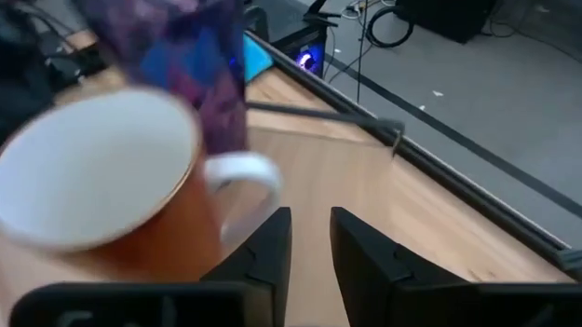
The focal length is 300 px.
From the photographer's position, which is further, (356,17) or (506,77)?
(356,17)

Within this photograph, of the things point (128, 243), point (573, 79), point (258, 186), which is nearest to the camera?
point (128, 243)

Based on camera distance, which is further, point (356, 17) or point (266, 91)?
point (356, 17)

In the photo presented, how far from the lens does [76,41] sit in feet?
2.147

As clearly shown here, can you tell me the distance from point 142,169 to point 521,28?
2943 millimetres

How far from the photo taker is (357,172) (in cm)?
27.3

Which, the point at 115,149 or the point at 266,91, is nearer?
the point at 115,149

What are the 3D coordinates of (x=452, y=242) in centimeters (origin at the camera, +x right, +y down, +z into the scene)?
(20.5, 10.1, 38.4)

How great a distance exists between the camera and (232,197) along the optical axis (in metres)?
0.261

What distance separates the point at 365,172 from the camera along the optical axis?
0.272 meters

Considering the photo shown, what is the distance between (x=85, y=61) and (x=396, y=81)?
1.740m

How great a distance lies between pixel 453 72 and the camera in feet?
6.449

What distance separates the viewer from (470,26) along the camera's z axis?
6.759ft

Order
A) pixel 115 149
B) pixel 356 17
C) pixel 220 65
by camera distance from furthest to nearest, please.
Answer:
pixel 356 17
pixel 220 65
pixel 115 149

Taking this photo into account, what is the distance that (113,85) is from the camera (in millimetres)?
581

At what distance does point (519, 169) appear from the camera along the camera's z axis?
1.501 m

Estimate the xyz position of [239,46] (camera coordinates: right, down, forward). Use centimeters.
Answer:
(-3.0, -6.8, 17.6)

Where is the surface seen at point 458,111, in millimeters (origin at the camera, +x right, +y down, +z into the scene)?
(971, -302, 1758)

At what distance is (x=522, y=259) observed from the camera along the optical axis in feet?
1.211

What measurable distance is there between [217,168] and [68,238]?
68 mm

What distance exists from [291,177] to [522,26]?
282.5 centimetres

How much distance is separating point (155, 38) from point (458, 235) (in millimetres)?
403
